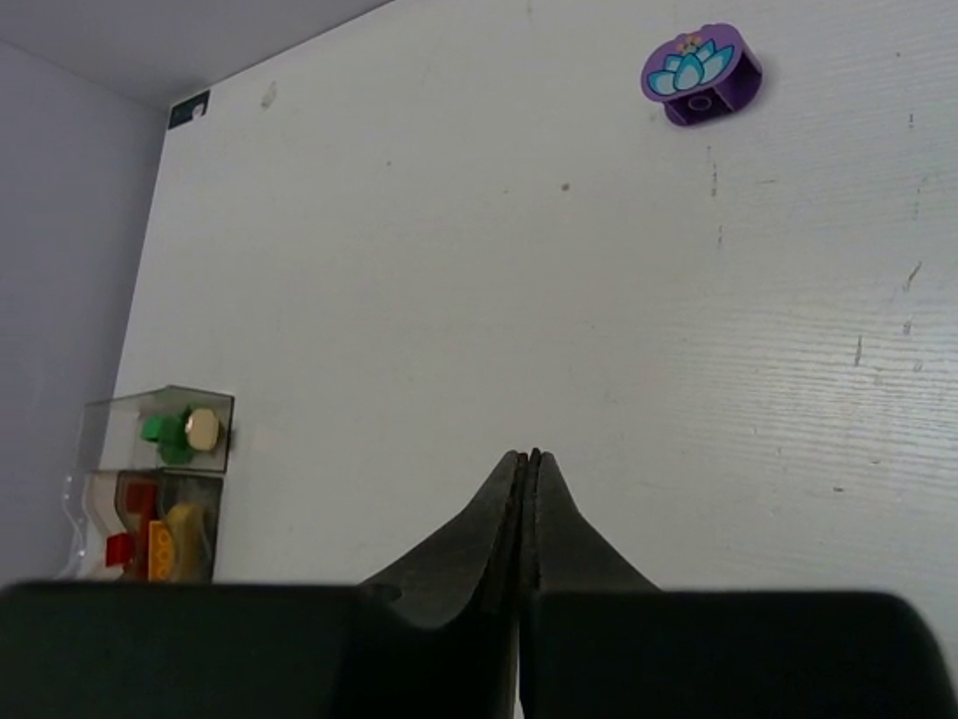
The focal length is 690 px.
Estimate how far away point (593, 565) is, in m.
0.085
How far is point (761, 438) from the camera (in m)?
0.360
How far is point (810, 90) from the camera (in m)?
0.376
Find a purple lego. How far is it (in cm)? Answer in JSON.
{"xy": [705, 74], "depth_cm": 38.1}
